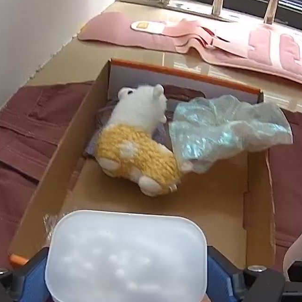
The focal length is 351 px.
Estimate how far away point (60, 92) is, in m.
0.525
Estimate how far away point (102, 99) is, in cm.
49.3
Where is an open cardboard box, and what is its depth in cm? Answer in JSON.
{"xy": [57, 176], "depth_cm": 37.0}
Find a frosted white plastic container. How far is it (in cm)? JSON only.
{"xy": [125, 267], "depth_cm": 12.5}
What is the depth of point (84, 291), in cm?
12.2
